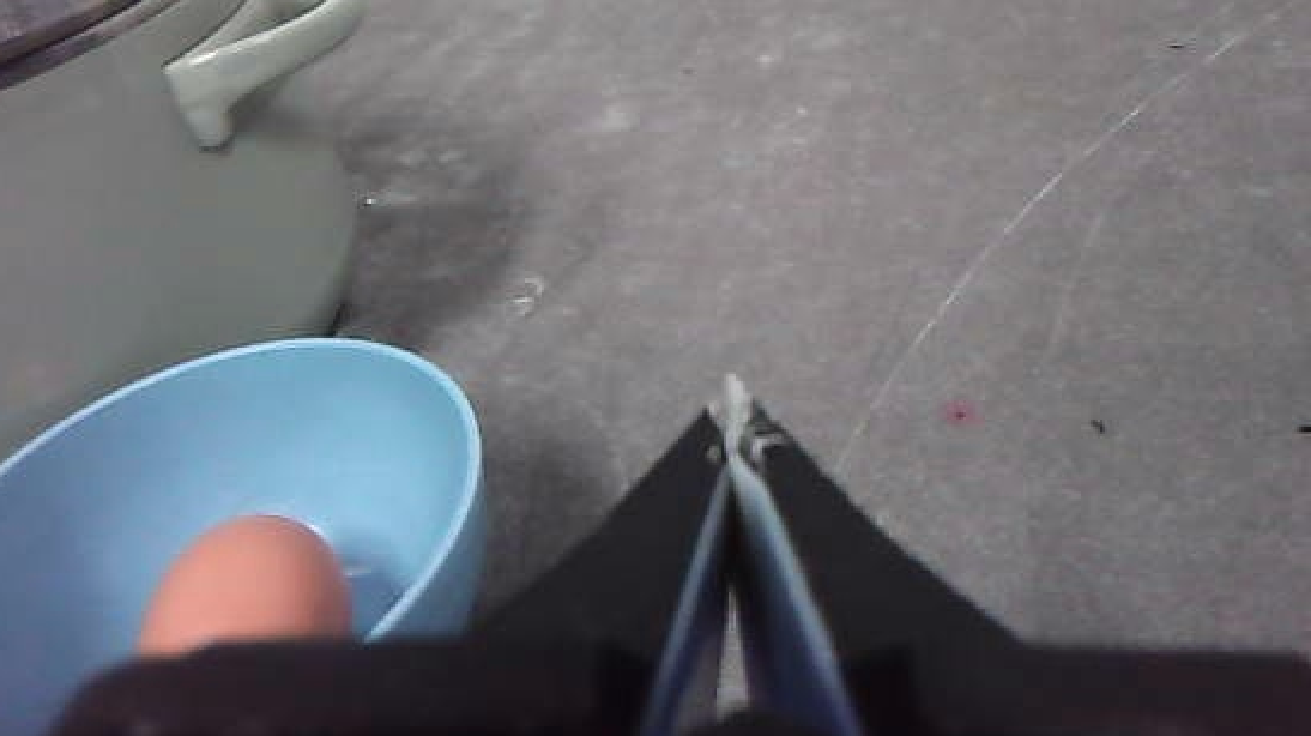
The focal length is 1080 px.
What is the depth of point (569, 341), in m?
0.360
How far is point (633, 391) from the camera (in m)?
0.335
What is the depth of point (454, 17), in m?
0.627
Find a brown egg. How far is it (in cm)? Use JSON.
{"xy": [262, 576], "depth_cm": 23.6}
